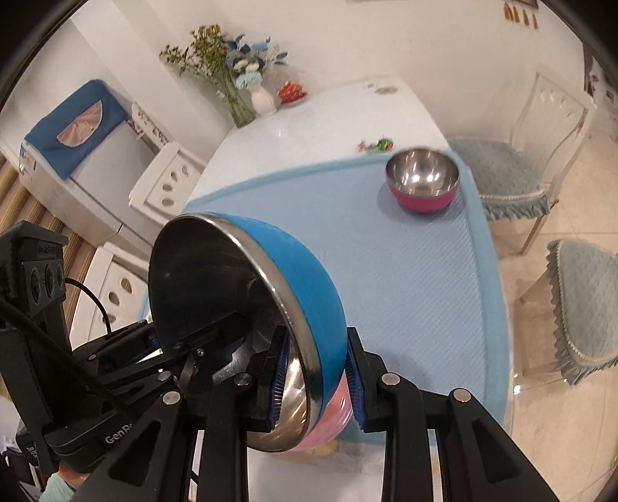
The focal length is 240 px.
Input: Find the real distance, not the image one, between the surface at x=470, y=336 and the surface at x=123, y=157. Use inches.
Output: 59.5
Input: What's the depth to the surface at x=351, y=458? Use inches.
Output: 8.9
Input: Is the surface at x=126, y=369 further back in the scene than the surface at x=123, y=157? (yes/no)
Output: No.
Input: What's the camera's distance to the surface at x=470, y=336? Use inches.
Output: 9.4
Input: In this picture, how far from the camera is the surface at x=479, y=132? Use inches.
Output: 30.3
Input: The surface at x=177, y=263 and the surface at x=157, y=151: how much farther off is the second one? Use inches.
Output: 35.5
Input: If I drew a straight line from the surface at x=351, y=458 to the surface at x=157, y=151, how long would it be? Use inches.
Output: 61.0
